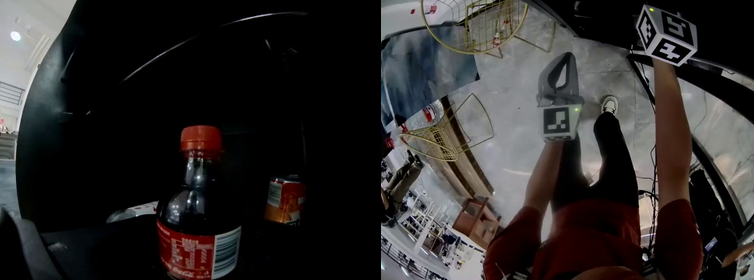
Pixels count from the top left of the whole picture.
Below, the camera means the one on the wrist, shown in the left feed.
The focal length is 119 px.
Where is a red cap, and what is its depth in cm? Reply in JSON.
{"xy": [200, 138], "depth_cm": 7.4}
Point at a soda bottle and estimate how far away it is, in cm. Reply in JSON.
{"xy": [198, 221], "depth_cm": 5.9}
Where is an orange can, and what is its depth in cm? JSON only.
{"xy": [285, 200], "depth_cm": 15.4}
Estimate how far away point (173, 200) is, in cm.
6.9
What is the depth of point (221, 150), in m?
0.08
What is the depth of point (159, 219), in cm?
6.8
